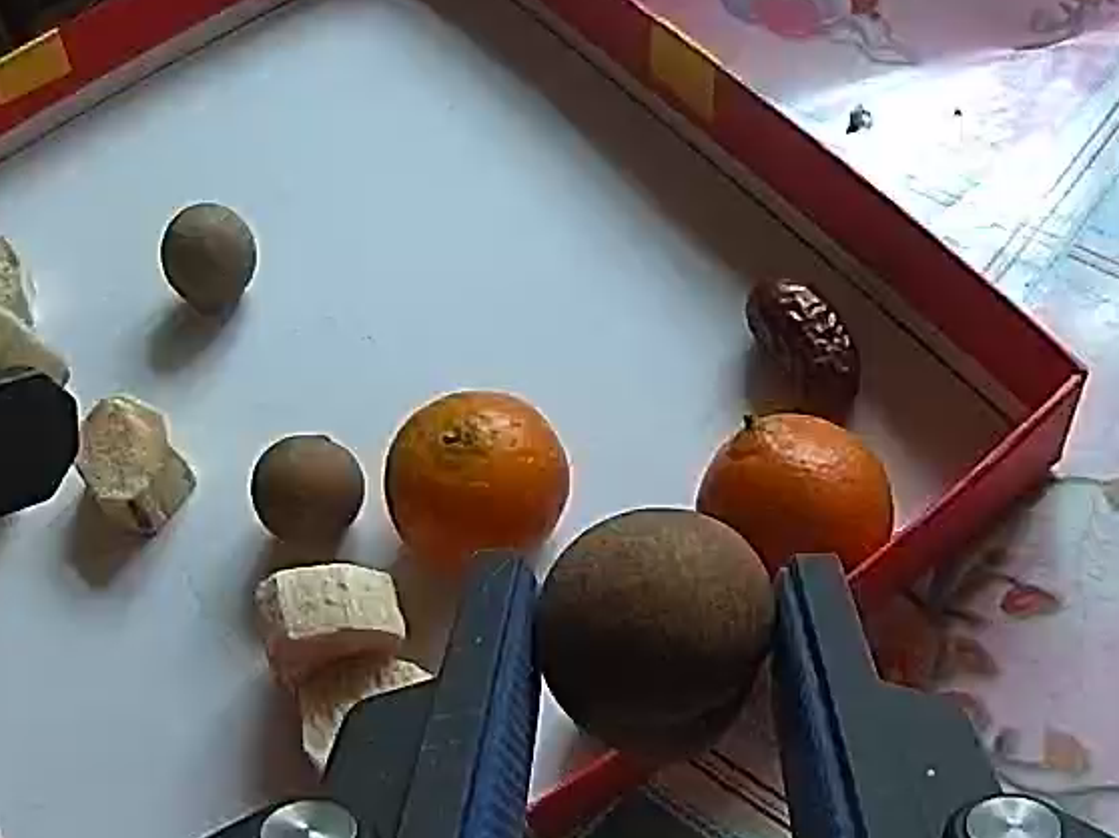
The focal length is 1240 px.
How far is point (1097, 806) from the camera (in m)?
0.186
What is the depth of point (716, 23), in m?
0.344
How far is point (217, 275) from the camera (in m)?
0.267
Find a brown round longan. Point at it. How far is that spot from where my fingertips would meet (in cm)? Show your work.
Where the fingertips would meet: at (642, 626), depth ~ 12.9 cm
Brown round longan: at (654, 626), depth ~ 11.1 cm
Forward = object depth - fingertip depth = 11.1 - 12.9 = -1.8 cm
Right of the fingertips ~ 0.1 cm
Down from the fingertips ~ -0.5 cm
Total distance = sqrt(forward**2 + right**2 + down**2) = sqrt((-1.8)**2 + 0.1**2 + (-0.5)**2) = 1.9 cm
